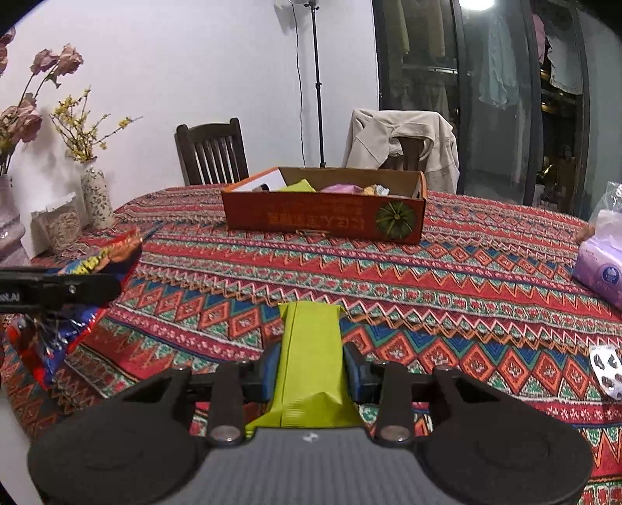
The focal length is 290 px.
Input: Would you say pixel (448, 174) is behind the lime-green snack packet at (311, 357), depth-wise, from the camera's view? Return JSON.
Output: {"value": true}
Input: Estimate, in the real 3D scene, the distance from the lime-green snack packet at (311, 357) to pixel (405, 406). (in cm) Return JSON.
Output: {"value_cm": 6}
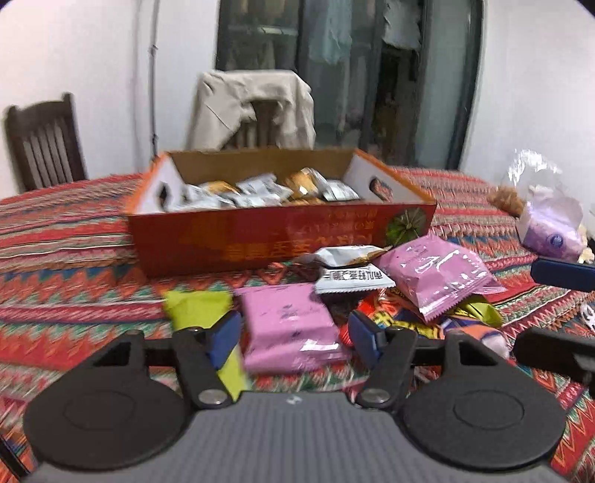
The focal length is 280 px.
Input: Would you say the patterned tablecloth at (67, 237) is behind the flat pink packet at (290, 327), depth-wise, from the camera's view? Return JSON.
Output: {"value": true}
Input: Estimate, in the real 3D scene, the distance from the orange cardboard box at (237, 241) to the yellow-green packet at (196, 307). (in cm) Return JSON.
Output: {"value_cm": 7}
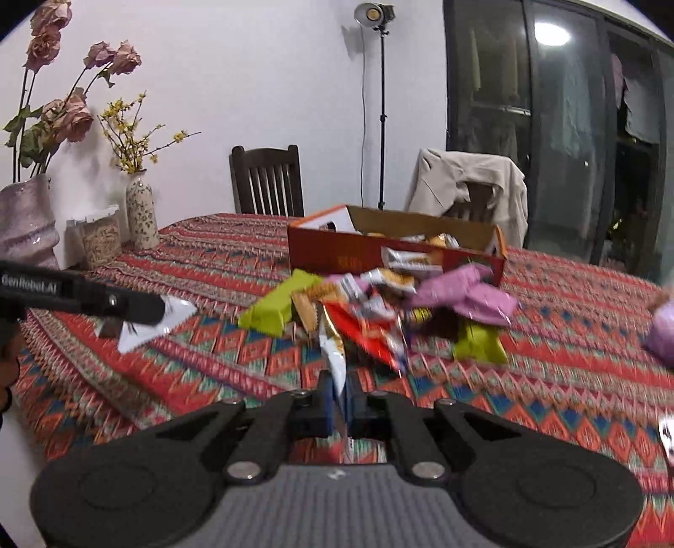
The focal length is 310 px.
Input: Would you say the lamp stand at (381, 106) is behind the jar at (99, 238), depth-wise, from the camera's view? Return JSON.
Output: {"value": true}
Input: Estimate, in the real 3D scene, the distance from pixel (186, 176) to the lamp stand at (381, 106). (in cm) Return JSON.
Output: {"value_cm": 132}
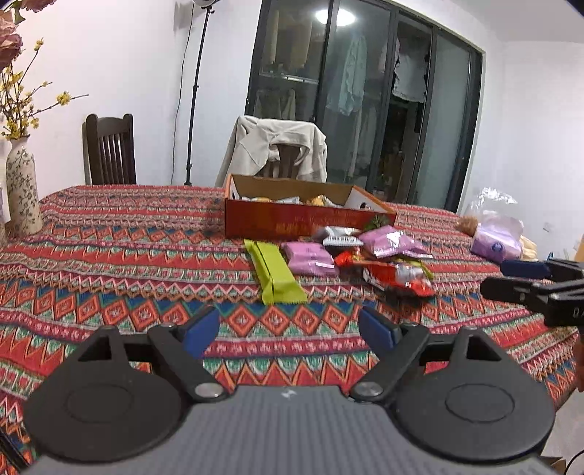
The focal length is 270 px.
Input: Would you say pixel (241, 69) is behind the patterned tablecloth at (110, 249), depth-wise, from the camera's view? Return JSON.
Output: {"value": true}
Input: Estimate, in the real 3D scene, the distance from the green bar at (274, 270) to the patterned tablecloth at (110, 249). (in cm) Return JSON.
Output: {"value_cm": 26}
